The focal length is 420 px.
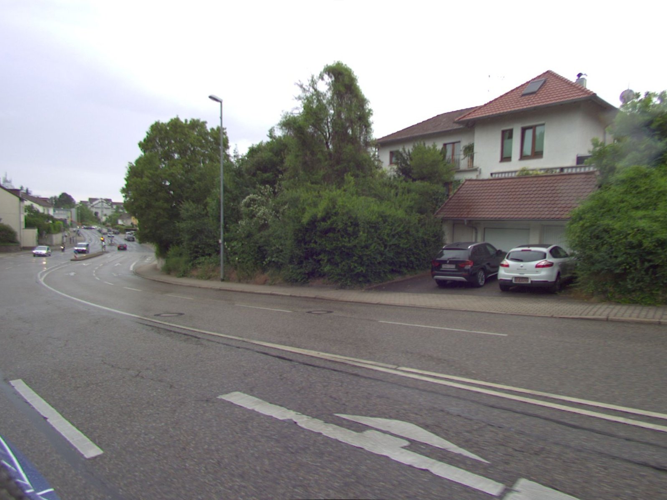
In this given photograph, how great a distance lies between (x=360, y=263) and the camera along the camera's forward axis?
17.1 metres

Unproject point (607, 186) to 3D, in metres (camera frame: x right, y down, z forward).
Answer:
(9.46, -2.12, 14.19)

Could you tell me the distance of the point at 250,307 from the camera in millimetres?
12469

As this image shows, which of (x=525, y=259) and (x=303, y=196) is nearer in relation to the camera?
(x=525, y=259)

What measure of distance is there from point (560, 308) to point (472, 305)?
7.27ft

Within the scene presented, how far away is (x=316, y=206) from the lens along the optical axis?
1870cm

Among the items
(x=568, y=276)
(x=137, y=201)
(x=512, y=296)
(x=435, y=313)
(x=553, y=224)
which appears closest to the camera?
(x=435, y=313)

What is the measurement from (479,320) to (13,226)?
89382 millimetres

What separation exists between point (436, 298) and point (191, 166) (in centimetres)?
2950

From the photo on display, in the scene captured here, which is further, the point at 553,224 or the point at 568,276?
the point at 553,224

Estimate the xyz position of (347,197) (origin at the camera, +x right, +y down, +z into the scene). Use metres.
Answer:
(0.58, -2.09, 16.96)

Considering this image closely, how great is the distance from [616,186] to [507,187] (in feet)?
20.3

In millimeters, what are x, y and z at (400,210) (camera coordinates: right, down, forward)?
(2911, -1657, 18021)

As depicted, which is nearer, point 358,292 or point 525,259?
point 525,259

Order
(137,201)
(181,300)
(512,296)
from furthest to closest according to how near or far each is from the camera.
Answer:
(137,201)
(181,300)
(512,296)

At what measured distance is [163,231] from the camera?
33463 mm

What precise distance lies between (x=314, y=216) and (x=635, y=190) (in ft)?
36.0

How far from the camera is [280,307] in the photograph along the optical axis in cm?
1226

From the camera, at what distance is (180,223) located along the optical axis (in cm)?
2901

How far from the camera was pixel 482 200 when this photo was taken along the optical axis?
60.5 feet

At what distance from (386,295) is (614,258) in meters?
6.96

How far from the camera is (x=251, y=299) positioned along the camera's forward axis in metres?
14.8

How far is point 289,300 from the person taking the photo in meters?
14.7
